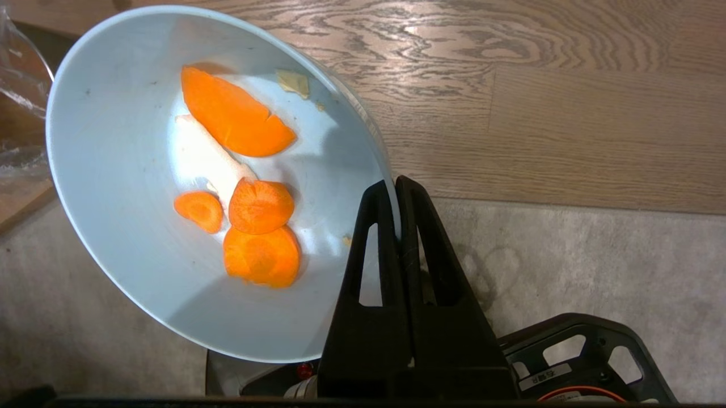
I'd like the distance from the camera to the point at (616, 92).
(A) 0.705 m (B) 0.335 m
(A)
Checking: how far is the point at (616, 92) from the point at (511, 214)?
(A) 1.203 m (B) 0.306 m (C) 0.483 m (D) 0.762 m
(B)
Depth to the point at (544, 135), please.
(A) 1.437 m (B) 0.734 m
(B)
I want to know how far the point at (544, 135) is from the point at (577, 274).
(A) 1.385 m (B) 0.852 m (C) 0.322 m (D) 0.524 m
(C)
